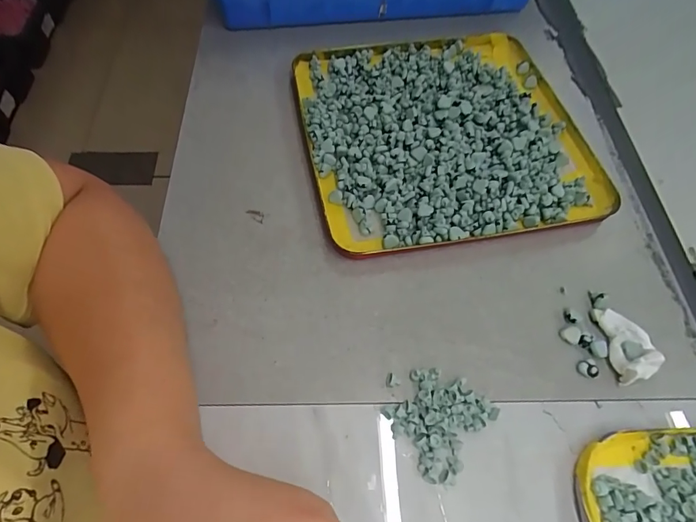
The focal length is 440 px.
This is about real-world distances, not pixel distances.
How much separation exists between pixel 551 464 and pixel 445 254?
0.157 meters

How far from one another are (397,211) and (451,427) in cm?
16.0

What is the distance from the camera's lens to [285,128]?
0.416 meters

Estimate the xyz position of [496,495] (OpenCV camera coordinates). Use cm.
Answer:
(8.8, 13.9, 26.3)

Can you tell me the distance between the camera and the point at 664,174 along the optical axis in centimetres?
39.8

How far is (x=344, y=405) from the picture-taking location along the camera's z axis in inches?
11.10

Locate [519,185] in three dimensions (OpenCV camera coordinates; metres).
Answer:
(0.136, -0.061, 0.353)

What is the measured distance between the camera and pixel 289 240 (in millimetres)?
342

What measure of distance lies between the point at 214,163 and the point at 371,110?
0.502 ft

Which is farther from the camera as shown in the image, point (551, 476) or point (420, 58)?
point (420, 58)

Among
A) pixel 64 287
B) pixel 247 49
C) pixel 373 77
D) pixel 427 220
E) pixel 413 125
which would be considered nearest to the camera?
pixel 64 287

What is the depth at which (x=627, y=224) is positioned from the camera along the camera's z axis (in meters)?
0.363

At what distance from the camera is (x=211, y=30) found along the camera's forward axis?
501 millimetres

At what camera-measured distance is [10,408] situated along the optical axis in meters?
0.206

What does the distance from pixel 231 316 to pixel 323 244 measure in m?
0.090

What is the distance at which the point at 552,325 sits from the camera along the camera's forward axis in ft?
1.046

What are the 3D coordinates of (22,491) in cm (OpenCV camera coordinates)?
(-14.3, 10.1, 18.5)

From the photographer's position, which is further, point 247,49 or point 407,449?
point 247,49

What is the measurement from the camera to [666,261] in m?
0.352

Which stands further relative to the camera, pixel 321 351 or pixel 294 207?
pixel 294 207

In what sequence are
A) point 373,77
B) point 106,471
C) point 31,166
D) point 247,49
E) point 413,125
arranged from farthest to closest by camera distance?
1. point 247,49
2. point 373,77
3. point 413,125
4. point 31,166
5. point 106,471

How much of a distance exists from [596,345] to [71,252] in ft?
1.127

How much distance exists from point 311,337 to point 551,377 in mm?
165
